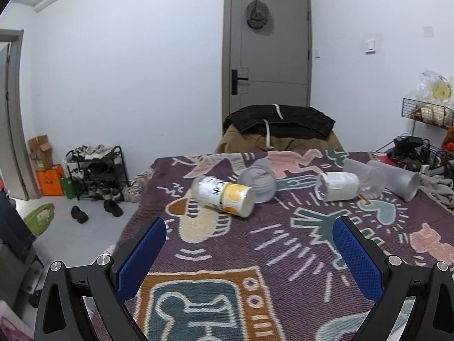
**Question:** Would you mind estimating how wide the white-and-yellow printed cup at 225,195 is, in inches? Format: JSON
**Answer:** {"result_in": 2.3}

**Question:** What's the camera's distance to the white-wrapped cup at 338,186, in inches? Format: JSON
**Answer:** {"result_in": 16.5}

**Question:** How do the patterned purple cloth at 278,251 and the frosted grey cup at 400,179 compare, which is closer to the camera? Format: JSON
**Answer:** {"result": "patterned purple cloth"}

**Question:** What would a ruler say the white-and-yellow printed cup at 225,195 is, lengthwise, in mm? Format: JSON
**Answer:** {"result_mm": 141}

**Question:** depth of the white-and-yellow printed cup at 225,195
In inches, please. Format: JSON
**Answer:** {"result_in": 15.0}

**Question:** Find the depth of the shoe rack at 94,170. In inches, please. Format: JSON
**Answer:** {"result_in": 58.9}

